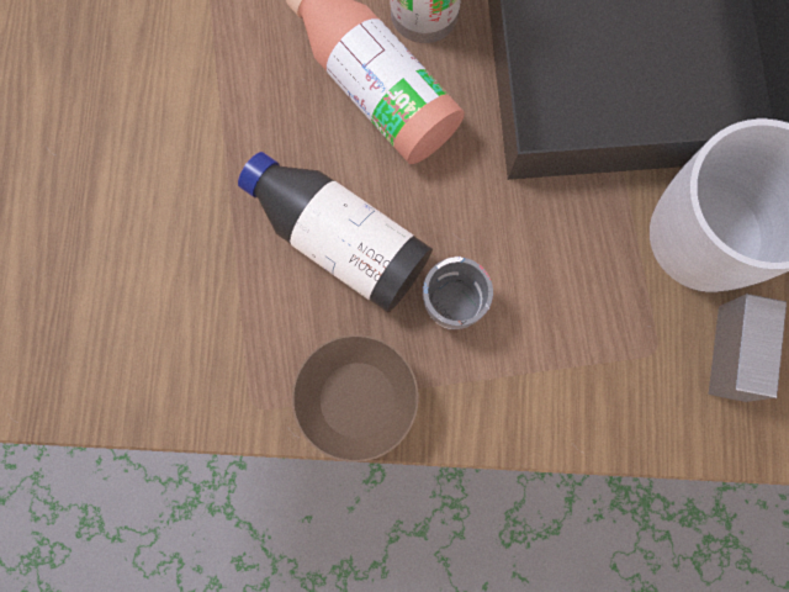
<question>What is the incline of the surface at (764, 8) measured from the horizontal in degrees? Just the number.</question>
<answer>90</answer>
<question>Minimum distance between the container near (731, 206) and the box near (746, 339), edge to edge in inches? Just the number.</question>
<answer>0.2</answer>
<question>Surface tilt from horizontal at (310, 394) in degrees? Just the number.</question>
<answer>56</answer>
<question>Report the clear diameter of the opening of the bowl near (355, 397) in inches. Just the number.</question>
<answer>3.1</answer>
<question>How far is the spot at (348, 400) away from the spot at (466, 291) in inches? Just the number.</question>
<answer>4.4</answer>
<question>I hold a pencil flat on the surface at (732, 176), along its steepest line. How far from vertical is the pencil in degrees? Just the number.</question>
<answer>7</answer>
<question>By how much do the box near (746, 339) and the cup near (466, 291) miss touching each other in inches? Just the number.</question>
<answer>6.4</answer>
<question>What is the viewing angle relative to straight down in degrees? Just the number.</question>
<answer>11</answer>
